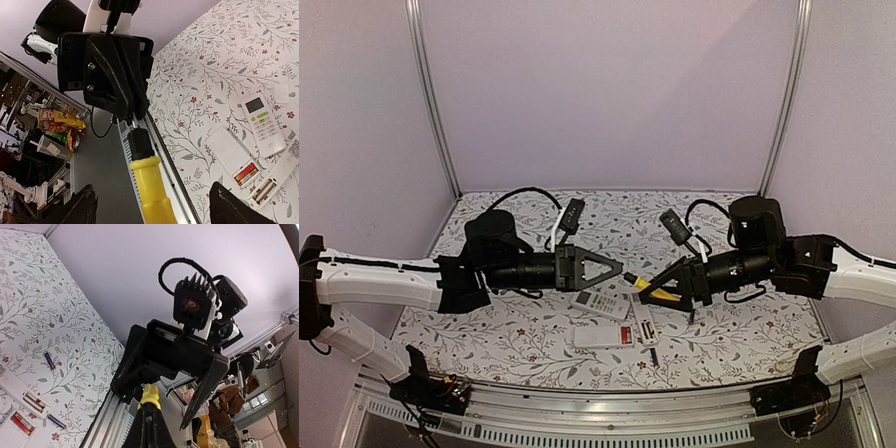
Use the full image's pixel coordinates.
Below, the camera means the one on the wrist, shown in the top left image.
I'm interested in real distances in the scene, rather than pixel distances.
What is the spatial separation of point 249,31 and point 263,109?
294 millimetres

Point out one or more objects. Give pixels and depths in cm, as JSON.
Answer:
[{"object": "yellow handle", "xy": [151, 196], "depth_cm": 7.7}]

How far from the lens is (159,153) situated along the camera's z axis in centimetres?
41.6

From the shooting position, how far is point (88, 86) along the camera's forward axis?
135 millimetres

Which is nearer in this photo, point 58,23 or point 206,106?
point 58,23

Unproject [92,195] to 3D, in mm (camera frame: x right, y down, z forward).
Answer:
(-40, 59, 96)

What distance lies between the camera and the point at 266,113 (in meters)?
0.26

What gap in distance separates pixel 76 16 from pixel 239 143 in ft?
1.15

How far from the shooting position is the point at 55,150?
2.207 ft

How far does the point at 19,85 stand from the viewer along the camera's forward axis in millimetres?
684

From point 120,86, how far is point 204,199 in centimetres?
29.7

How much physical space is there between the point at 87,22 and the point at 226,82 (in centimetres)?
36.1

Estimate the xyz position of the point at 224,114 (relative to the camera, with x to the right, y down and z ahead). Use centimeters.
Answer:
(17.3, 0.8, 34.7)

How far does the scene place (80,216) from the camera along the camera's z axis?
7.8 cm

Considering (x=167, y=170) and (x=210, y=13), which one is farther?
(x=210, y=13)

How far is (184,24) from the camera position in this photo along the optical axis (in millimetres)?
670

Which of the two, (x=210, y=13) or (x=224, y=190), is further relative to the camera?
(x=210, y=13)

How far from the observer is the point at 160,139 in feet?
1.43
